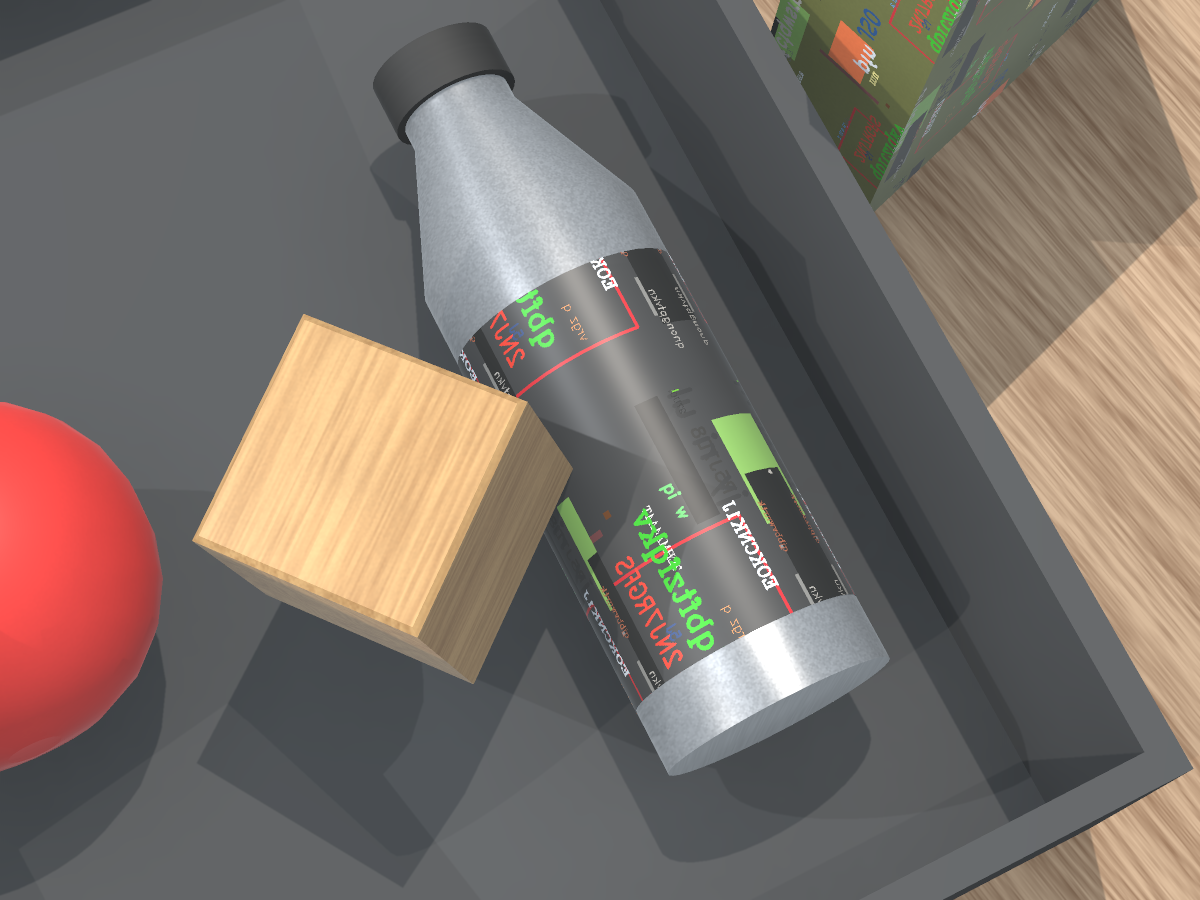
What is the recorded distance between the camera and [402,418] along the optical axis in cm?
46.3

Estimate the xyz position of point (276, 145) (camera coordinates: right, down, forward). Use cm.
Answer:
(-7.7, -7.3, 57.2)

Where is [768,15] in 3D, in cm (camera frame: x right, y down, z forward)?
(4.2, -10.8, 59.7)

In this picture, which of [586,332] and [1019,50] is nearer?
[586,332]

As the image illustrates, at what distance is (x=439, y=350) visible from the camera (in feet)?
1.84

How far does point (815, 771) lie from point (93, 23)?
0.25m

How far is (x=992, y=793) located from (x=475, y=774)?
0.381 feet

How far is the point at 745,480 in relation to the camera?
1.647ft

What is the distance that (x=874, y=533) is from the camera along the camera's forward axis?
554 mm

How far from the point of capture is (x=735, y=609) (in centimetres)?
49.1

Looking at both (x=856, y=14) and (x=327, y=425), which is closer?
(x=327, y=425)

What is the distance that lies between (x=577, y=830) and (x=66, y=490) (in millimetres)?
138

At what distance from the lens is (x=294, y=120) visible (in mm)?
575

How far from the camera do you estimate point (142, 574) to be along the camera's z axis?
48.4cm

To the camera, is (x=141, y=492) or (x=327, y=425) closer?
(x=327, y=425)

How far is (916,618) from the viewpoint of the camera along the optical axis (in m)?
0.55

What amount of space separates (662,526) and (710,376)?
0.121ft
